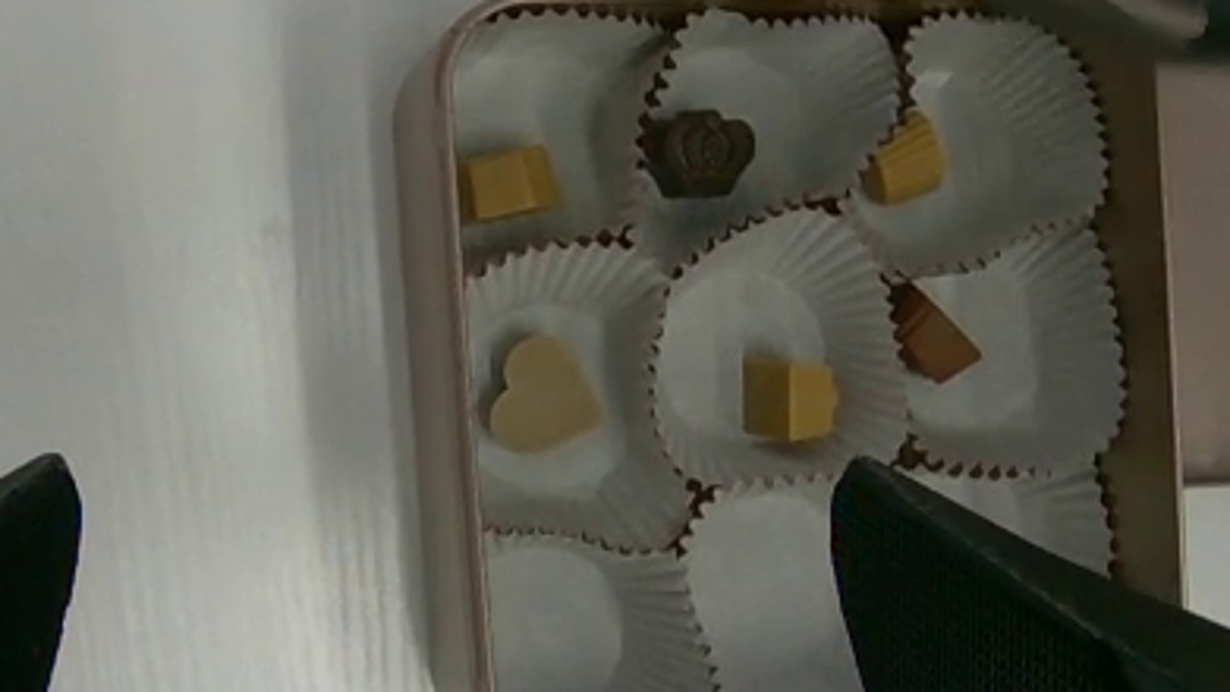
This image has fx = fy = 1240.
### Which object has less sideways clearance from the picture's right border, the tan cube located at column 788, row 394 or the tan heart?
the tan cube

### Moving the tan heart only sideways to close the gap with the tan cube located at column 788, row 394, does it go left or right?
right

